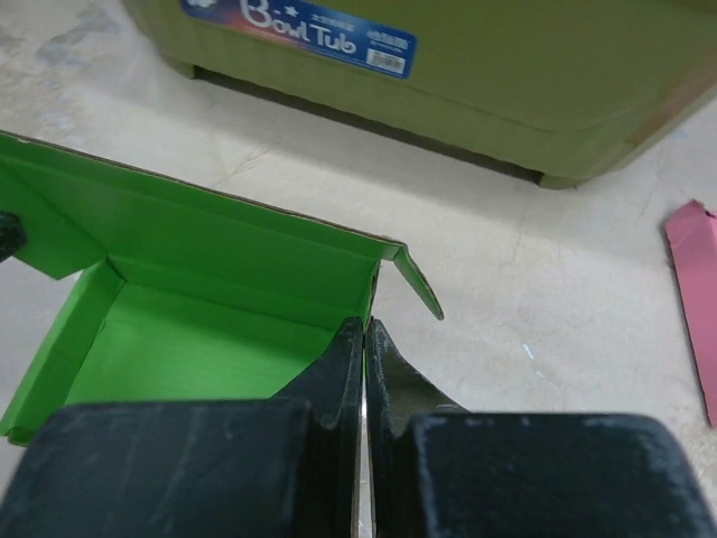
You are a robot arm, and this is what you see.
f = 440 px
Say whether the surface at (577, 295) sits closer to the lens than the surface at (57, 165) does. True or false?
false
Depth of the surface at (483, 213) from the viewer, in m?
0.276
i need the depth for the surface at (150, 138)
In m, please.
0.268
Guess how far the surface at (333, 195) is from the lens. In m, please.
0.269
